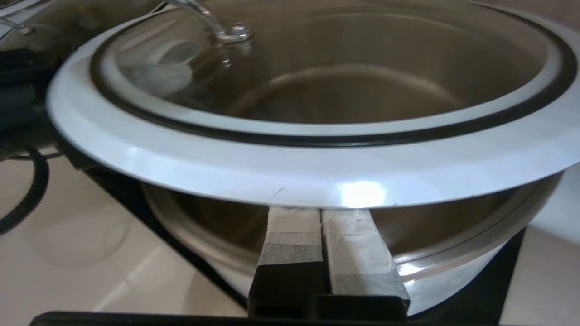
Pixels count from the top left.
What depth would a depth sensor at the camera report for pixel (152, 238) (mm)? Approximately 303 millimeters.
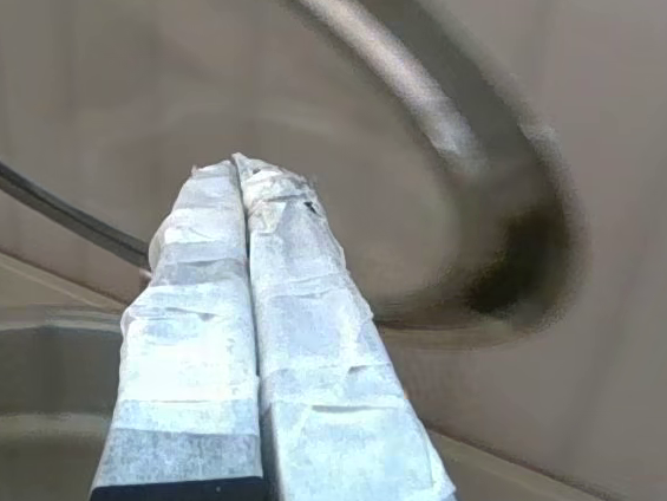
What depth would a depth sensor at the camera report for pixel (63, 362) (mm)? Approximately 406 millimeters.
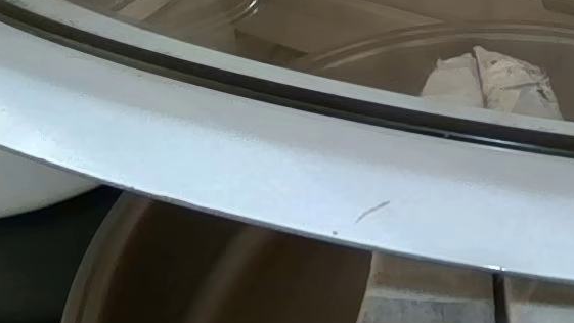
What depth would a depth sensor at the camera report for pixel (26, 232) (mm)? Approximately 516 millimeters.
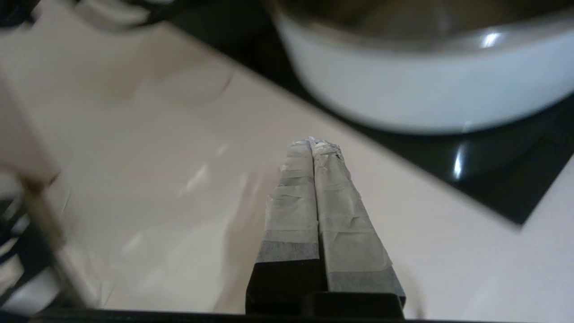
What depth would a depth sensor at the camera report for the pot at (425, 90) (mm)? Approximately 202 millimeters.
